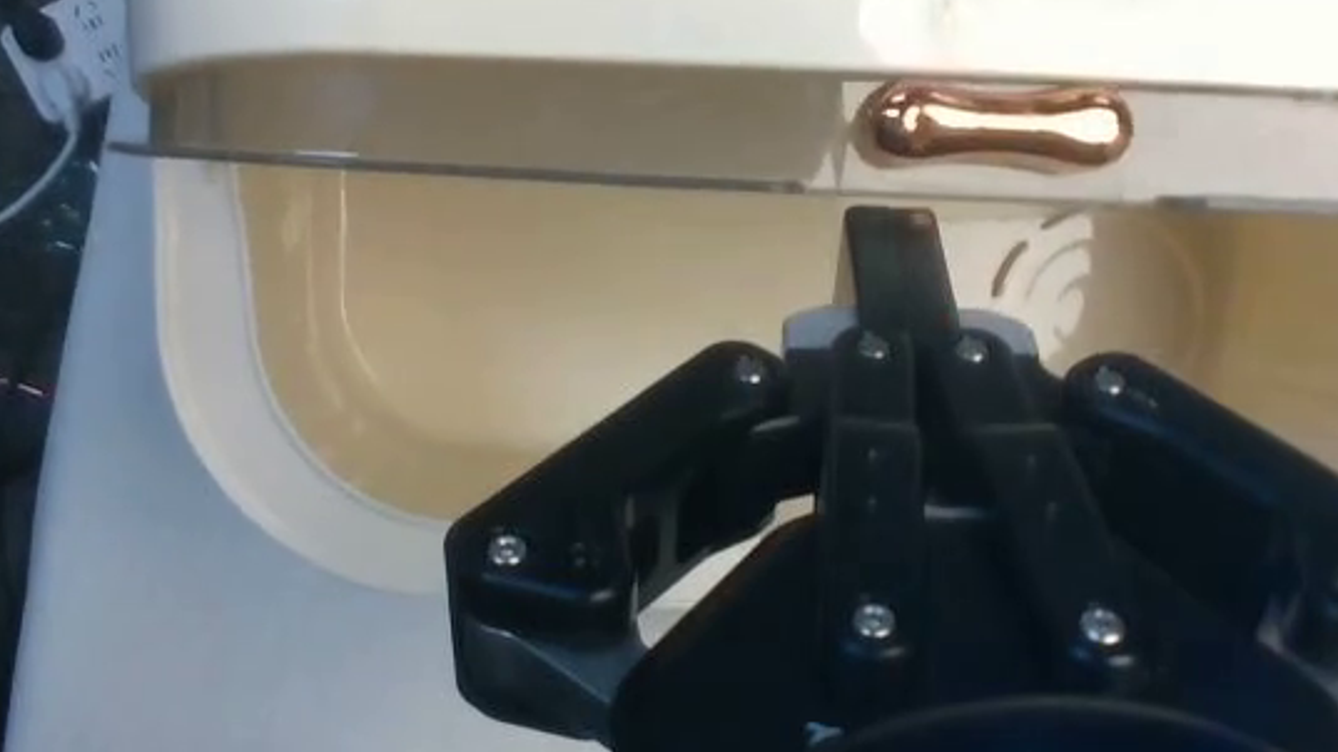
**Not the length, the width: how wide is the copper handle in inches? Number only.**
0.5

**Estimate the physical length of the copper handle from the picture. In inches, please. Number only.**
1.8

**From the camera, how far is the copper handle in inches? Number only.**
10.0

